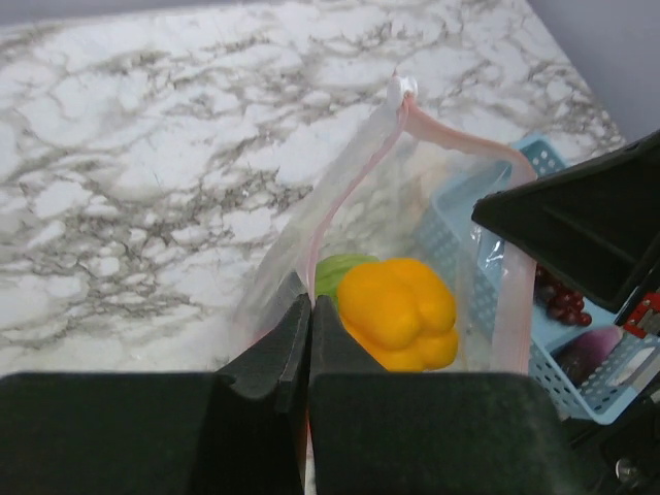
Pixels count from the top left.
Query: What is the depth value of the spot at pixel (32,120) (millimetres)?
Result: It's 471 millimetres away.
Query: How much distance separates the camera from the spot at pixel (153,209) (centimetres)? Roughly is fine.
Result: Close to 46 centimetres.
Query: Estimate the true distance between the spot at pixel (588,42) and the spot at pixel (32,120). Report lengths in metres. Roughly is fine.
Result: I get 0.88 metres.
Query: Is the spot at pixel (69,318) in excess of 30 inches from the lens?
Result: no
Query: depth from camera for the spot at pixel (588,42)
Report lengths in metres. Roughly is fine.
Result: It's about 0.72 metres away.
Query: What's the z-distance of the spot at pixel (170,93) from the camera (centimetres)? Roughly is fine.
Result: Around 52 centimetres.
